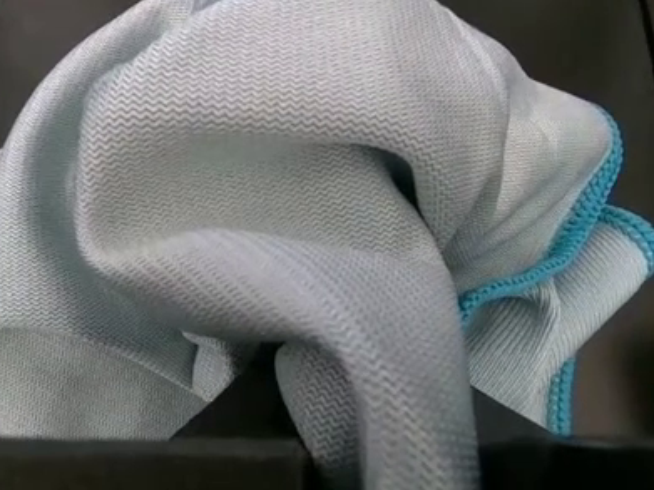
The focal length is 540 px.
the spot at pixel (527, 69) depth	17.1 cm
the spot at pixel (318, 96) depth value	6.9 cm
depth at the spot at pixel (228, 288)	6.8 cm
